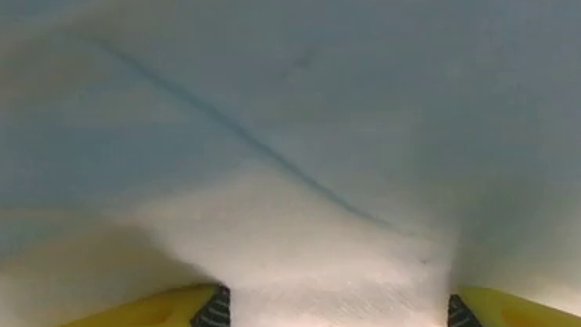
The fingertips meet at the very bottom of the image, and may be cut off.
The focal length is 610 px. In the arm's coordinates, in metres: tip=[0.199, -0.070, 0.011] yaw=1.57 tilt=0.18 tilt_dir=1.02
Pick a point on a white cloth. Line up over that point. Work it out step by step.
White cloth: at (342, 19)
Where the gripper would land: (330, 298)
Offset right in the image ~ 0.001 m
Offset up in the image ~ 0.048 m
Image right, in the arm's axes = (cos(yaw), sin(yaw)) = (cos(1.57), sin(1.57)) = (0.001, 1.000)
Image up, in the arm's axes = (-sin(yaw), cos(yaw)) = (-1.000, 0.001)
Move = offset right * image right + offset up * image up = 0.001 * (0.001, 1.000) + 0.048 * (-1.000, 0.001) = (-0.048, 0.001) m
New position = tip + move = (0.199, -0.070) + (-0.048, 0.001) = (0.151, -0.069) m
Length of the move = sqrt((-0.048)**2 + 0.001**2) = 0.048 m
Lined up to begin with (within 0.02 m)? 0.048 >= 0.02, so no
